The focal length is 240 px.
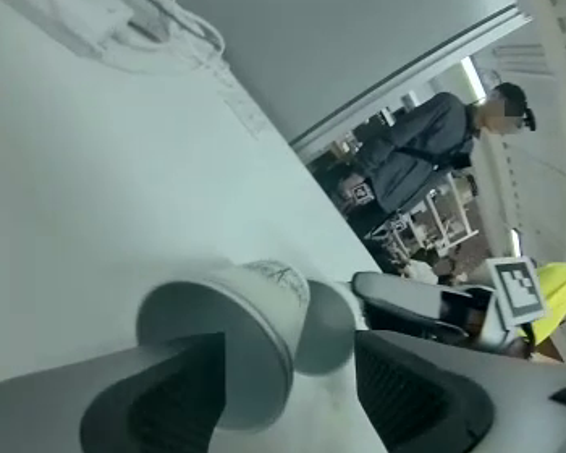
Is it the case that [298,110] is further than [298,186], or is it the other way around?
[298,110]

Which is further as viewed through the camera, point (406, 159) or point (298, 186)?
point (406, 159)

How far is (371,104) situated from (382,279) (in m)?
0.482

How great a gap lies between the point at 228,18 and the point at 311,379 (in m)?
0.636

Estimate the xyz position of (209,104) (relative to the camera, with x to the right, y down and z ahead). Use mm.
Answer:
(-101, -164, 300)

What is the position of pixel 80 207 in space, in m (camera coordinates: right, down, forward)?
(-0.115, -0.009, 0.116)

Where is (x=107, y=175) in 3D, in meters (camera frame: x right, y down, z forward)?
(-0.115, -0.032, 0.139)

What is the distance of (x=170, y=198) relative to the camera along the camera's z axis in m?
0.181

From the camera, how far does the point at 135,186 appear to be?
15.6 cm

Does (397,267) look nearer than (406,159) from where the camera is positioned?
No

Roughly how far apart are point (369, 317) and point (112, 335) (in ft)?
0.658

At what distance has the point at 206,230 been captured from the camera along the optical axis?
0.199 metres

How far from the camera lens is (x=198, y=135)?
24.9cm

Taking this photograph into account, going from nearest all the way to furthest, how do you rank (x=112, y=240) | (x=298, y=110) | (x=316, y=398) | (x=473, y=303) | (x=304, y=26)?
1. (x=112, y=240)
2. (x=473, y=303)
3. (x=316, y=398)
4. (x=304, y=26)
5. (x=298, y=110)

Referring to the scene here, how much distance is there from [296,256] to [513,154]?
12.610 ft

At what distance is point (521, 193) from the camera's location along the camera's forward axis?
263.3 centimetres

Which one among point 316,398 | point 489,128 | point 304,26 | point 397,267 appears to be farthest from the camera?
point 397,267

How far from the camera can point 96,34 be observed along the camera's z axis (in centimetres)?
14.6

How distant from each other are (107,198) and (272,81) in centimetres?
49.4

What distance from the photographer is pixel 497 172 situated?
9.653ft

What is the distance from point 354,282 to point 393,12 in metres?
0.573

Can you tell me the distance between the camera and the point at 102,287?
111mm

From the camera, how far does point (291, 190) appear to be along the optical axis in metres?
0.403
